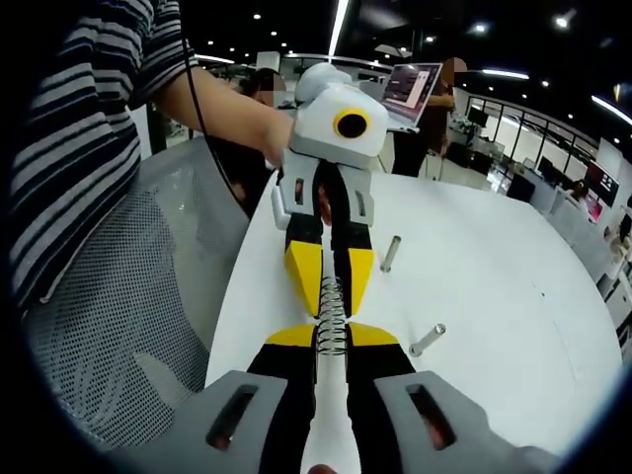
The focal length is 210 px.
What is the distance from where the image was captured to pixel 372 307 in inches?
9.49

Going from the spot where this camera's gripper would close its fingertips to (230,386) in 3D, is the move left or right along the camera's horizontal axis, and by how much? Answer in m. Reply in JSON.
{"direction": "left", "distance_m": 0.033}

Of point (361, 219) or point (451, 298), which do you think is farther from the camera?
point (451, 298)

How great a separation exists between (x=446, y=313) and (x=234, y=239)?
335 mm

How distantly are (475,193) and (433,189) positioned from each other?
22.5cm

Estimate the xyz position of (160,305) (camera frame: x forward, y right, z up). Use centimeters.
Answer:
(16.5, -17.8, -7.8)

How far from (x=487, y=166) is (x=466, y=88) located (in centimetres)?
248.9

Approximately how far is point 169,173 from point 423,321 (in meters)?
0.372

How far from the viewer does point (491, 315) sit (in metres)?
0.224

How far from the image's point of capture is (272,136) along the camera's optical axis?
0.212 metres

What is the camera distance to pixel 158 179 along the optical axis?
0.189 m

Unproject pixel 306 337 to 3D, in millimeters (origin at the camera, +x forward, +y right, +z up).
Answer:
(93, -9, -50)

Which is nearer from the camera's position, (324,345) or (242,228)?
(324,345)

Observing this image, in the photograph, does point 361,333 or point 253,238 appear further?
point 253,238

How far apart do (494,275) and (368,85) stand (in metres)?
5.807

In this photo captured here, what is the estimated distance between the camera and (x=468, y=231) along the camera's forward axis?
40.2cm

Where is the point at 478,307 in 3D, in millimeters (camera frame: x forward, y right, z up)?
(238, 232, -111)

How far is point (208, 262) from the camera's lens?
0.831 ft

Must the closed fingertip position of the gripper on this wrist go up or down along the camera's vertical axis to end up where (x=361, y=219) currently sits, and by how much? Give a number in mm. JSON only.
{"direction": "up", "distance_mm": 73}

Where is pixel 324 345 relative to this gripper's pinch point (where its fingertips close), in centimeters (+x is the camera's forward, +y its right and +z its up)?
(-1.4, -0.4, -0.4)

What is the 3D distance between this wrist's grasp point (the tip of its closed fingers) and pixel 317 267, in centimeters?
4.2

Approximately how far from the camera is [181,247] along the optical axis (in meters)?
0.217

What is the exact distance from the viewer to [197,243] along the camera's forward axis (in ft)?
0.794

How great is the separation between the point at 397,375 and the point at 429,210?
468mm

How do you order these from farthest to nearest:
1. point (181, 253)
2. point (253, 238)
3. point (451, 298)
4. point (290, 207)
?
point (253, 238) → point (451, 298) → point (181, 253) → point (290, 207)

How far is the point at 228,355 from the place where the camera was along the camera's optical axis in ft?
0.568

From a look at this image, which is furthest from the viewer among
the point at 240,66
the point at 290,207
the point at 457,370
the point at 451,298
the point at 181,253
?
the point at 240,66
